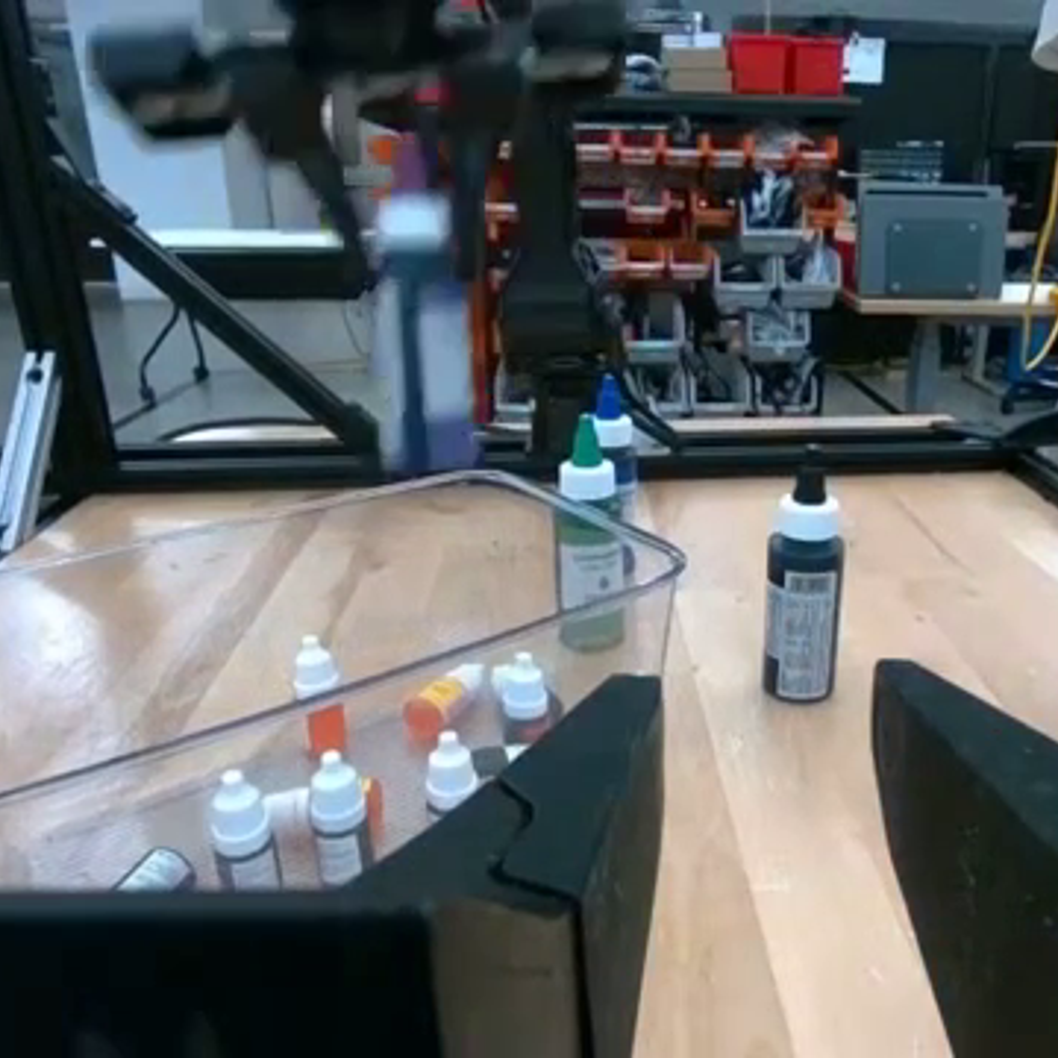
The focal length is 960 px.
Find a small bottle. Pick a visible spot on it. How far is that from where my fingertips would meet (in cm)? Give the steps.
Where the fingertips would meet: pixel (766, 697), depth ≈ 10.9 cm
Small bottle: pixel (806, 542), depth ≈ 41.3 cm
Forward = object depth - fingertip depth = 41.3 - 10.9 = 30.4 cm
Right of the fingertips ≈ 4.7 cm
Down from the fingertips ≈ -1.5 cm
Distance = sqrt(forward^2 + right^2 + down^2) = sqrt(30.4^2 + 4.7^2 + (-1.5)^2) = 30.8 cm
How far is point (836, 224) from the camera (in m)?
2.104
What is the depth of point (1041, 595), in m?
0.558
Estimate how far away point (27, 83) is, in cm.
61.2
